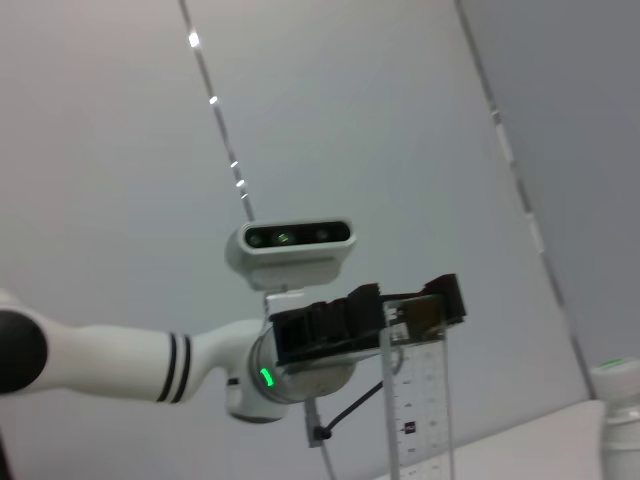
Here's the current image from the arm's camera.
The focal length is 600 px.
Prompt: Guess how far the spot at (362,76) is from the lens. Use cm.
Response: 89.7

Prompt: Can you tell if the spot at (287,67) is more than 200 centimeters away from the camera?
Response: no

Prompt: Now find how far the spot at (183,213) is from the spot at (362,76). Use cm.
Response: 32.9

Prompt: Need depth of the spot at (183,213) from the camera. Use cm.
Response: 84.4

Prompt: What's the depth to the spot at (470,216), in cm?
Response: 89.7

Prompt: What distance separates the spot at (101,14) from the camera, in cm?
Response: 85.5

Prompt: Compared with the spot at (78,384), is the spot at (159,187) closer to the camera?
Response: no

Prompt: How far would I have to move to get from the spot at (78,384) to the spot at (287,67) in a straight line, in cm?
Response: 60.1

